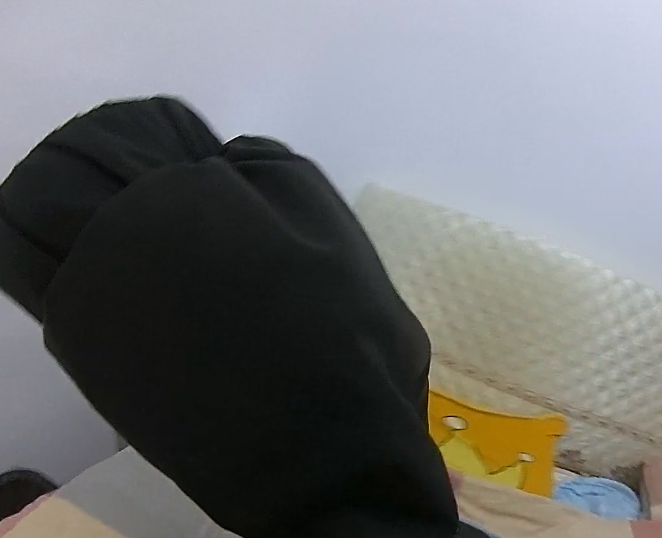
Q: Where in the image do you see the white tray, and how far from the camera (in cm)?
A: Not found.
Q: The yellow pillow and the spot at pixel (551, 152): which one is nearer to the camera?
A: The yellow pillow.
